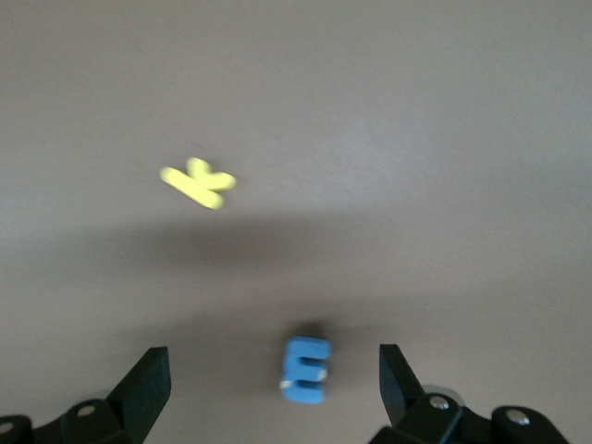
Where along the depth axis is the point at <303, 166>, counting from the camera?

I'd estimate 8.0 inches.

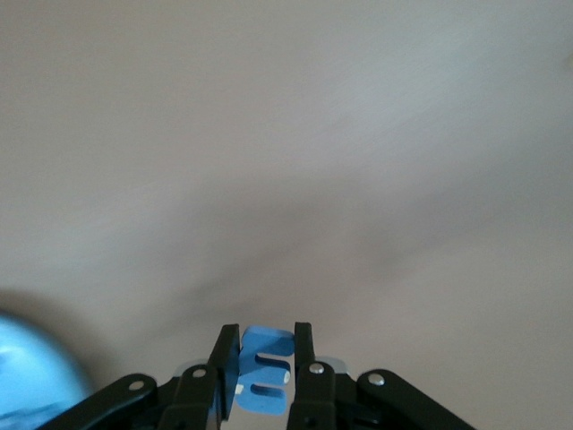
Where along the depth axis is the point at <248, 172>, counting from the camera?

I'd estimate 9.9 inches.

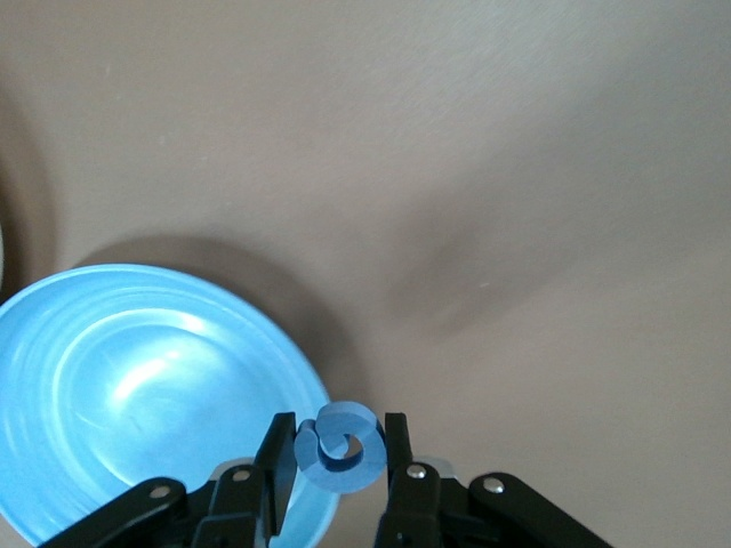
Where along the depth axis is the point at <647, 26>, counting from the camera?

I'd estimate 7.2 inches.

